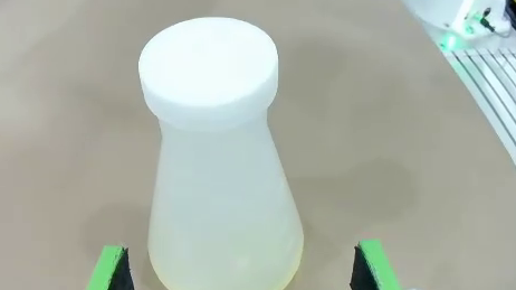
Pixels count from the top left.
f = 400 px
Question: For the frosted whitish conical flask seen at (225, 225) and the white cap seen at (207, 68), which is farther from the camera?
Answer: The frosted whitish conical flask.

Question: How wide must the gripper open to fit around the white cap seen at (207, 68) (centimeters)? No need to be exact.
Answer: Around 5 centimeters.

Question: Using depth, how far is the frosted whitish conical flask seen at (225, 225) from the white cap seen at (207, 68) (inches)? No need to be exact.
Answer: Around 3 inches.

